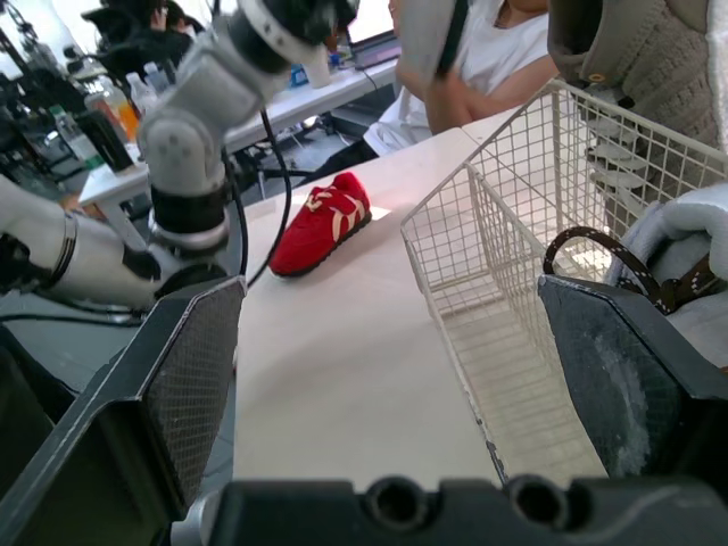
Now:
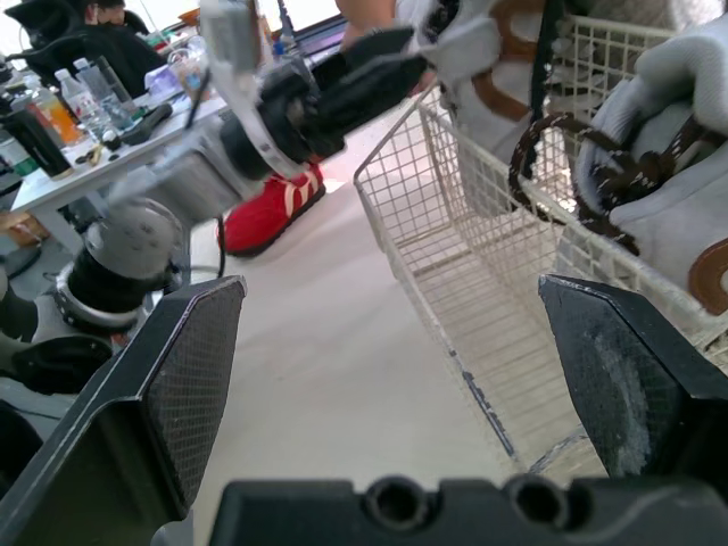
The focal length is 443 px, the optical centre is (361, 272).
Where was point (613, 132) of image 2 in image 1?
[641, 253]
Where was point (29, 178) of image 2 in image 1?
[95, 172]
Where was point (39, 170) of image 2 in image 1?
[105, 165]
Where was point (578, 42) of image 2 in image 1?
[623, 130]
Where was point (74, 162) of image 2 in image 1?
[136, 159]
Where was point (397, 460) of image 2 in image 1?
hidden
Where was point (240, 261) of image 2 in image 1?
[285, 280]
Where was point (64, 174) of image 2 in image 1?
[127, 171]
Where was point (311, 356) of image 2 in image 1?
[344, 383]
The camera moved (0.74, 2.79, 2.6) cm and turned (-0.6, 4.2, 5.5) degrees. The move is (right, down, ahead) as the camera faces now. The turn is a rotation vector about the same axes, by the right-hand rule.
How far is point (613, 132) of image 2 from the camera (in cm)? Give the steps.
Same point in image 1: (641, 253)
Lens distortion: small
Corrected for the turn = (641, 253) rotated by (0.6, -4.2, -5.5) degrees = (595, 225)
Disparity in y = 225 − 132 = 93 px
Pixels from centre = 225 − 272 = -47 px
Depth = (focal length × move down − pixels from centre × move ahead) / disparity = (443 × 2.79 − (-47) × 2.6) / 93 = (1235.97 − (-122.2)) / 93 = 1358.17 / 93 = 14.6 cm
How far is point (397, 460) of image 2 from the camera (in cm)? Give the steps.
Same point in image 1: hidden, so can't triangulate
Estimated depth ≈ 27.9 cm
